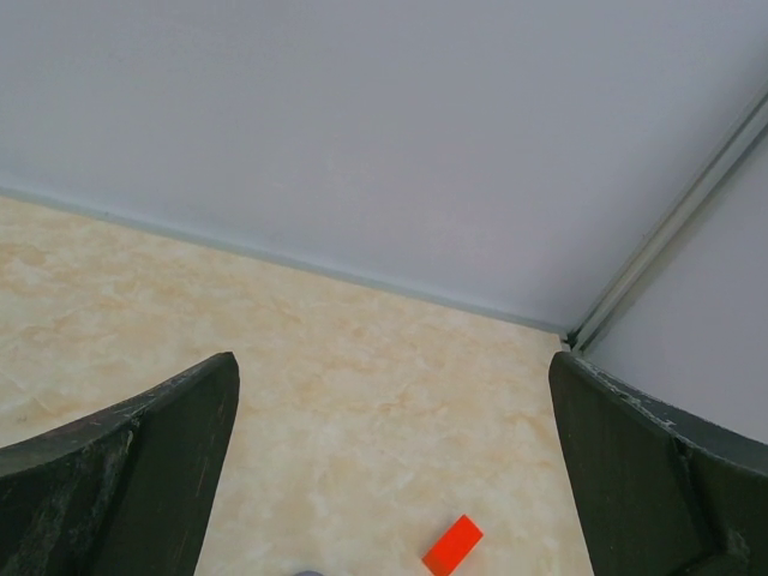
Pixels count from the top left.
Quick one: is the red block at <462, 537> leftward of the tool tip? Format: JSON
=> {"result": false}
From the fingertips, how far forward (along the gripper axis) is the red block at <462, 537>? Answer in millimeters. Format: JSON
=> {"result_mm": 47}
